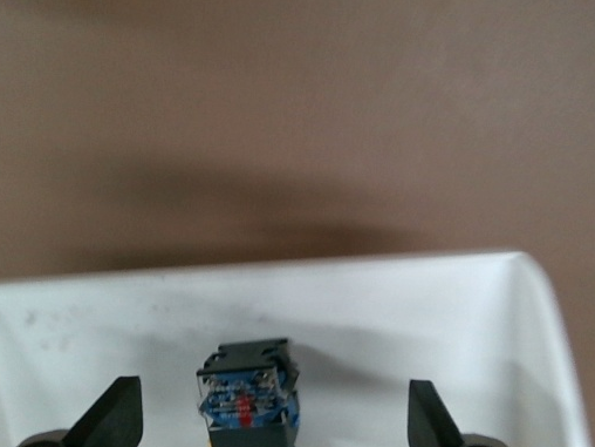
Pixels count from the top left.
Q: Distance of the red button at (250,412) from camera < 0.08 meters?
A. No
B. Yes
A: A.
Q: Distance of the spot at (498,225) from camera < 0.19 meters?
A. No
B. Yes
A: A.
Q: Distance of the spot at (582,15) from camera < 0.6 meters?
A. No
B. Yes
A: B.
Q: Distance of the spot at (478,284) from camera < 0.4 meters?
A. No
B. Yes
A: B.
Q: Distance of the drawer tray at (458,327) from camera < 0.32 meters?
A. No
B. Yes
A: B.
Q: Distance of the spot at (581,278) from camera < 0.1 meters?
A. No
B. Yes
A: A.
